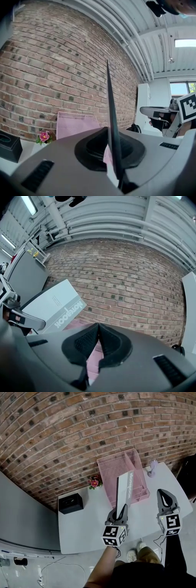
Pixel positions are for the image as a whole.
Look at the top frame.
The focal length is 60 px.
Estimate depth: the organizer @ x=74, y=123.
About 18.3 inches
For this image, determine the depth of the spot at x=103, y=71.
About 27.0 inches
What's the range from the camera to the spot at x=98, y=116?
About 24.8 inches
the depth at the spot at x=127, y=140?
About 2.2 inches
